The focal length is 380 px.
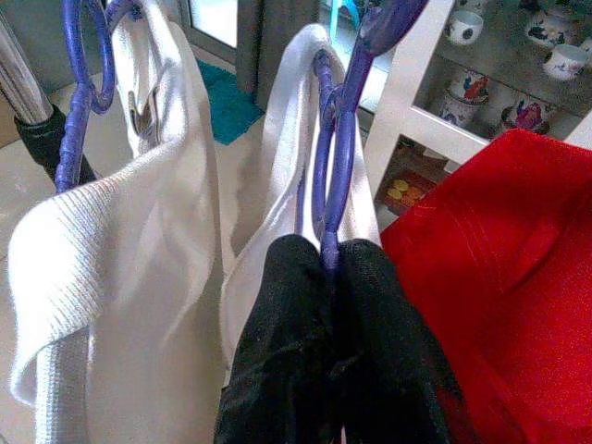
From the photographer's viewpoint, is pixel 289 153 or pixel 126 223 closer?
pixel 126 223

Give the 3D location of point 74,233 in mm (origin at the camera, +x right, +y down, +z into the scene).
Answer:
(-54, 4, 91)

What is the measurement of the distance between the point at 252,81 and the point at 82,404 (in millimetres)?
1232

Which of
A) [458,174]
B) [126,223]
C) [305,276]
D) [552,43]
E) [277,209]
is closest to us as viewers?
[305,276]

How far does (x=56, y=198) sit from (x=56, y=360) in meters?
0.039

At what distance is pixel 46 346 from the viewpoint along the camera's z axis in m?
0.089

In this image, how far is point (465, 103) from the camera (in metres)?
0.702

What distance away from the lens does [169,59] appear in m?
0.184

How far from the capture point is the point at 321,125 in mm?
120

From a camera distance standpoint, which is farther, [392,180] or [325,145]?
[392,180]

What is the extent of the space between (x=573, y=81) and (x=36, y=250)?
2.418 ft

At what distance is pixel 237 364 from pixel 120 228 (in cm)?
6.1

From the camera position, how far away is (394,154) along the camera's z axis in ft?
2.582

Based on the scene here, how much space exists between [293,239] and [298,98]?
89 mm

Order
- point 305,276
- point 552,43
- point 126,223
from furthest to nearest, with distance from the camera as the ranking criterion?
point 552,43, point 126,223, point 305,276

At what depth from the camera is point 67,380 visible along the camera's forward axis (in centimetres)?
9.2

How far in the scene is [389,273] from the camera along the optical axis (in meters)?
0.078

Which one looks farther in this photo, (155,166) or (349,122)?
(155,166)

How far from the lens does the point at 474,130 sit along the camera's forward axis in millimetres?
719

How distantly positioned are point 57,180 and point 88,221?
1.10 inches

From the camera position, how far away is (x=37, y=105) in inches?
9.33

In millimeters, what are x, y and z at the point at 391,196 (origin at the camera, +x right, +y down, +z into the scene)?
(222, -49, 882)

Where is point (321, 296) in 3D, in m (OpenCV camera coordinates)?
(0.005, 0.016, 0.076)
